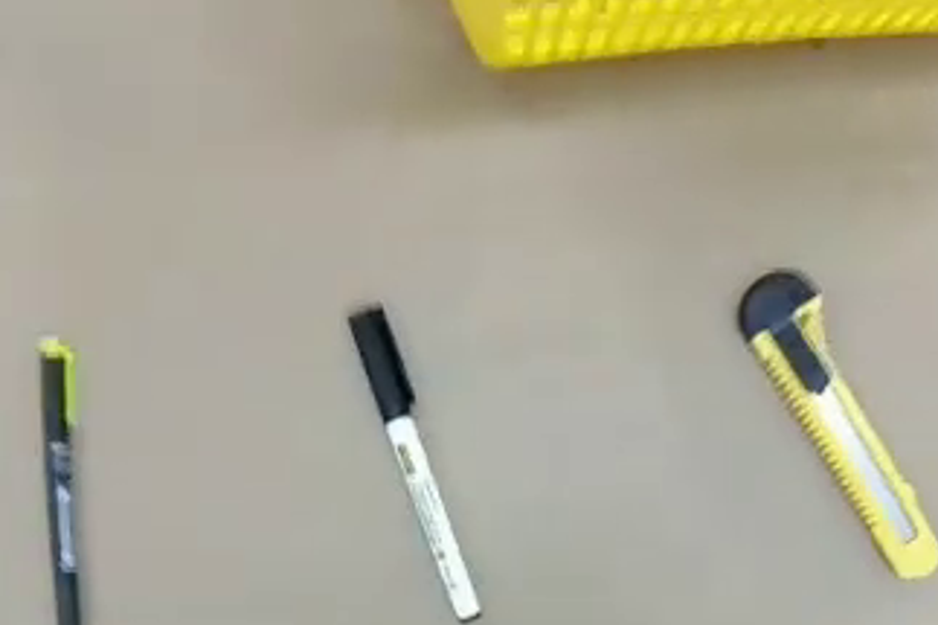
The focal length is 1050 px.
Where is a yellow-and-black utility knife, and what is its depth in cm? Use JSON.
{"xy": [782, 309], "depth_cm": 43.0}
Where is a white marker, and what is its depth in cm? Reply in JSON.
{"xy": [370, 327], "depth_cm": 43.1}
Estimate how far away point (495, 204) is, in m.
0.442
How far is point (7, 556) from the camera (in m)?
0.439
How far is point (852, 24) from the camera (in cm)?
41.4
